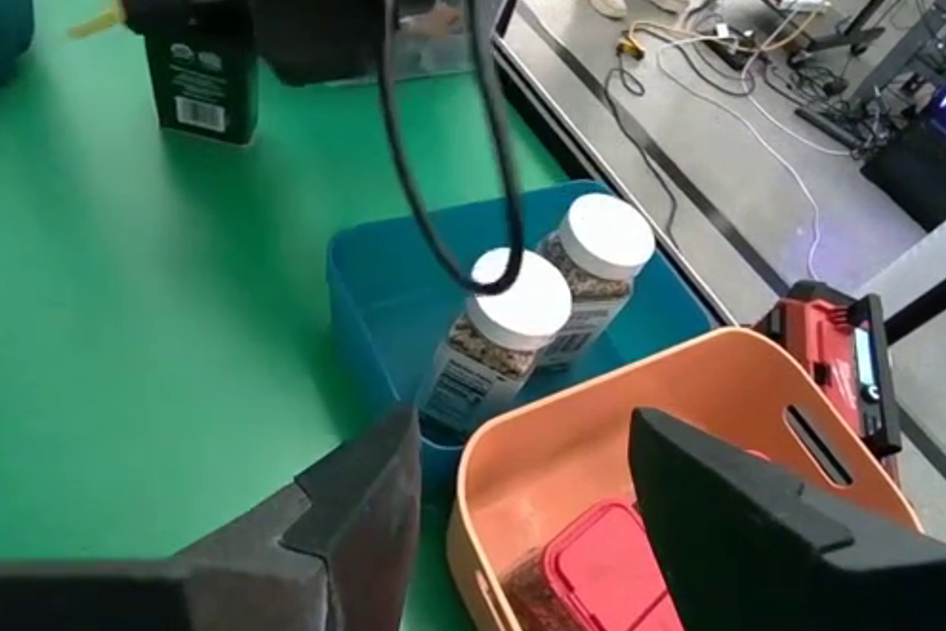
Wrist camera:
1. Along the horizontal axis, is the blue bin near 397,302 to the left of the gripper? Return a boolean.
True
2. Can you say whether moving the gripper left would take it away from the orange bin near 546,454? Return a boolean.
True
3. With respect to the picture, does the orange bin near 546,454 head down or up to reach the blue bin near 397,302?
Up
